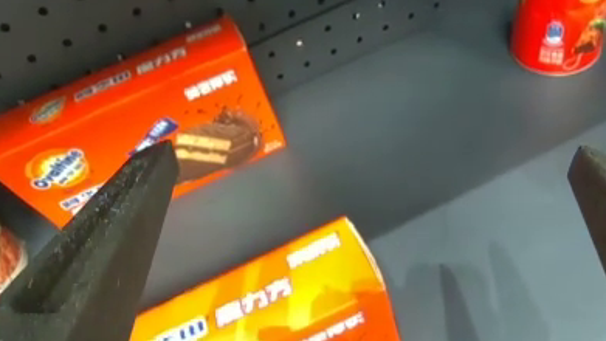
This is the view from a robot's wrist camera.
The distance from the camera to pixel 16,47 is 0.346 m.
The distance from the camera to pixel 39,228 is 0.420 m.
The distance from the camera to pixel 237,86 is 0.353 m.
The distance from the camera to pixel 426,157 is 0.365 m.
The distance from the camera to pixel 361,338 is 0.236 m.
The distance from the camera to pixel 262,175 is 0.395 m.
